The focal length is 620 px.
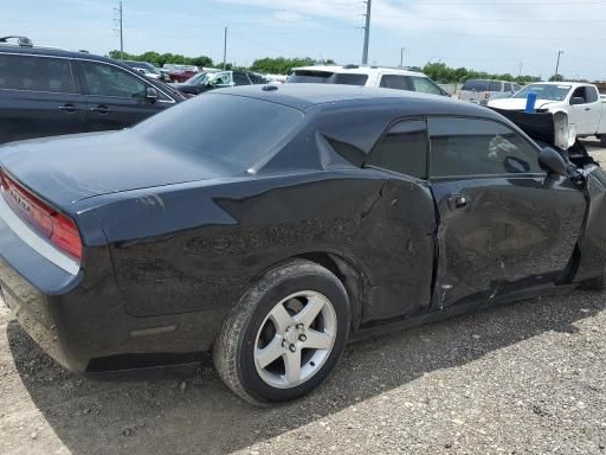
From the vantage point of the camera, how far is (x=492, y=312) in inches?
171

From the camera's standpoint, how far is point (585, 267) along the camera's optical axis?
4527 mm

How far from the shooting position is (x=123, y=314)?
8.24ft

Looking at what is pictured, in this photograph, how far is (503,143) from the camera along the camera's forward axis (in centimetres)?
403

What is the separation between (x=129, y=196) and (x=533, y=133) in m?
3.64

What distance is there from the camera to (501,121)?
4.06m

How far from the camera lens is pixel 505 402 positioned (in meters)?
3.23

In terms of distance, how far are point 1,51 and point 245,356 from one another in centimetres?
633

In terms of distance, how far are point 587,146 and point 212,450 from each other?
15.8 meters

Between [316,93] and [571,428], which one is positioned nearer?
[571,428]

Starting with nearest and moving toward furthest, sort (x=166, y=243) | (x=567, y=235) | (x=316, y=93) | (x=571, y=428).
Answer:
(x=166, y=243) → (x=571, y=428) → (x=316, y=93) → (x=567, y=235)

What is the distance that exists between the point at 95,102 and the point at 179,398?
586 centimetres

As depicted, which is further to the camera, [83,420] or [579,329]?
[579,329]

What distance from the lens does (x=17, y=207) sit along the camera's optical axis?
3033 millimetres

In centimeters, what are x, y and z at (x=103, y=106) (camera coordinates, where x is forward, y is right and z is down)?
(807, -257, -156)

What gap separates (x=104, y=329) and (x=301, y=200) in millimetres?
1036

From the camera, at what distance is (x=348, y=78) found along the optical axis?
10.7 metres

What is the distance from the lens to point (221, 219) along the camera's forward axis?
2.68 metres

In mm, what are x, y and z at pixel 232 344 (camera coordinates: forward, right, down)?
(2785, -315, 521)

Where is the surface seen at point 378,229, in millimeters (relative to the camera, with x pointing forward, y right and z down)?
(3207, 386, 9)

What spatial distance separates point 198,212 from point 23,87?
597 centimetres

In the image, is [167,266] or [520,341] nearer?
[167,266]

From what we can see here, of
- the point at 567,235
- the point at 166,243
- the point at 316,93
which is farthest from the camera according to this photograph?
the point at 567,235
